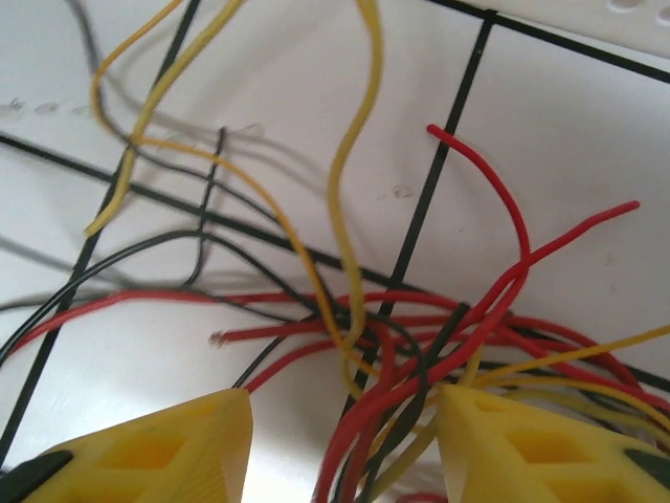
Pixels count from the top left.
The end effector points straight at the perforated white plastic basket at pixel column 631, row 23 after shifting 10 centimetres right and 8 centimetres up.
The gripper's remaining advance to be level with the perforated white plastic basket is 10 centimetres.
